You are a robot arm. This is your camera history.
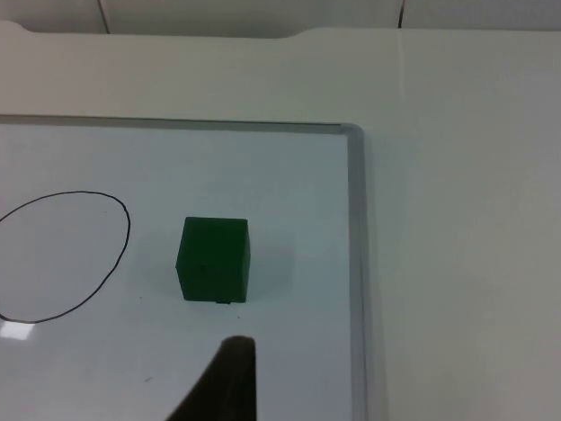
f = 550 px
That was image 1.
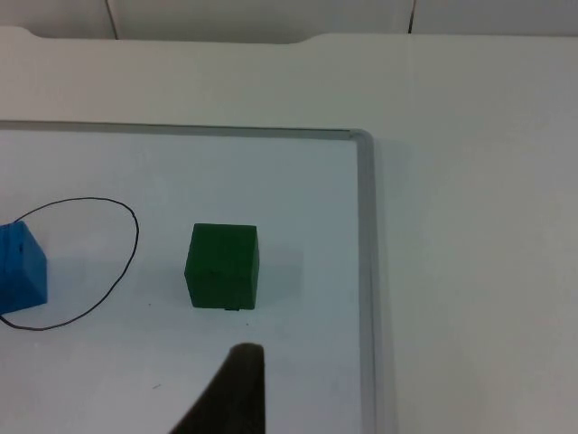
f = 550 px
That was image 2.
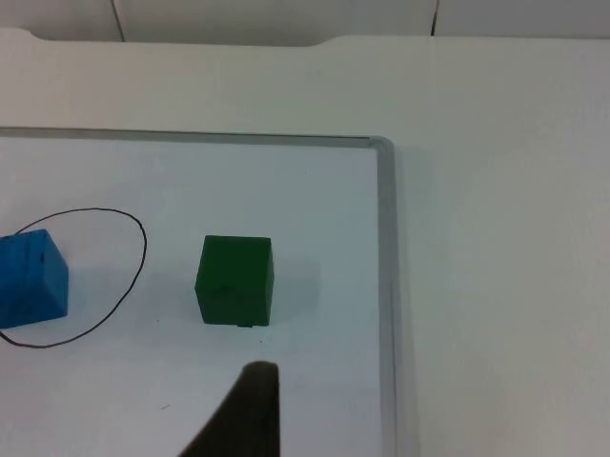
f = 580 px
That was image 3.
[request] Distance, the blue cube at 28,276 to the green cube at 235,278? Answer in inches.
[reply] I'd say 5.7 in.
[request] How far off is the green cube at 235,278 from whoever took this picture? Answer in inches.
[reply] It's roughly 15.9 in from the lens.
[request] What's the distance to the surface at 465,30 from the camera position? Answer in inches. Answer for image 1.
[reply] Roughly 27.9 in.
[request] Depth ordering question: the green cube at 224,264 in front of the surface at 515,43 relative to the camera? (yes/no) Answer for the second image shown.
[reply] yes
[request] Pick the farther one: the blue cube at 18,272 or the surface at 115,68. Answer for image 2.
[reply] The surface at 115,68 is more distant.
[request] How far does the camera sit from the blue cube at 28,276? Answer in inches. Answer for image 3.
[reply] Roughly 16.2 in.
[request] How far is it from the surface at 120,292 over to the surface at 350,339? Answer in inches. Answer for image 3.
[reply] 7.3 in
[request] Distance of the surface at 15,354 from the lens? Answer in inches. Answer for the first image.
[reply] It's roughly 16.2 in from the lens.
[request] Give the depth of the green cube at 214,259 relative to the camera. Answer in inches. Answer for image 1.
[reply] About 15.9 in from the camera.
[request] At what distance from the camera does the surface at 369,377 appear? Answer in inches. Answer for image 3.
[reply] The camera is 16.1 in from the surface at 369,377.
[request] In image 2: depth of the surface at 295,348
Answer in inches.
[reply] Depth: 16.3 in.
